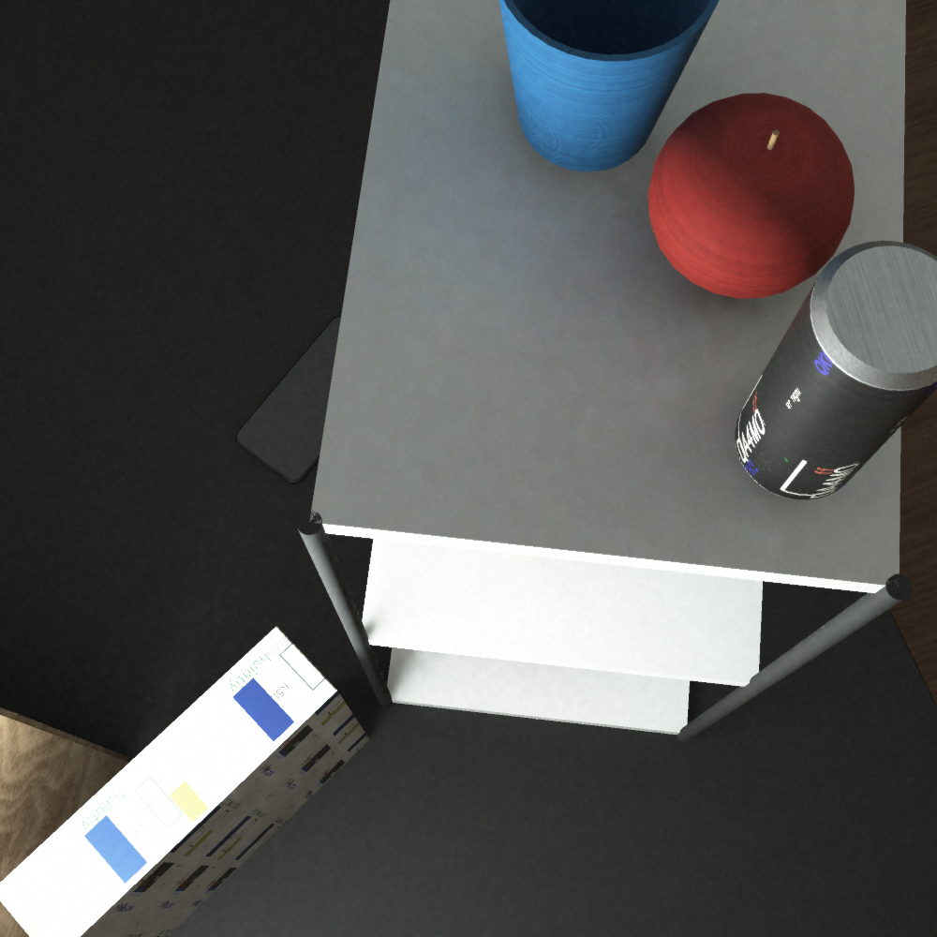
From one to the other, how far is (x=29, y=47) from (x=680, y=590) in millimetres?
856

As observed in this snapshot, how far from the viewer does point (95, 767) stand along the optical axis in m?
0.953

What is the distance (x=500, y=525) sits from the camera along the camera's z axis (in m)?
0.538

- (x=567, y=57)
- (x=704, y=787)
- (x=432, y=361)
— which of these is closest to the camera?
(x=567, y=57)

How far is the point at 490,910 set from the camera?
39.88 inches

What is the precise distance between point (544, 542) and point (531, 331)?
94 millimetres

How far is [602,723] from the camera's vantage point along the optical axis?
104.2 cm

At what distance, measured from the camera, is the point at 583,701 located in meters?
1.047

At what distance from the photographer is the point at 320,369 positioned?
114.1 centimetres

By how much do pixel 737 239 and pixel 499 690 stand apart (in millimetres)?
609

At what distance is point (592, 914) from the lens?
1.012 m

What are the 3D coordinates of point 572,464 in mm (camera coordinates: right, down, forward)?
(44, -2, 546)

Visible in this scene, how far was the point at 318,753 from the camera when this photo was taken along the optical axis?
0.906m

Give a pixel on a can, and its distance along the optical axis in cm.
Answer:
(843, 371), 42.0 cm

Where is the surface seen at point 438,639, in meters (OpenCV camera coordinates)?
(-0.018, 0.104, 0.793)

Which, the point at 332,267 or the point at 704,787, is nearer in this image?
the point at 704,787

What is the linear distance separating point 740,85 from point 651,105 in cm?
8.6
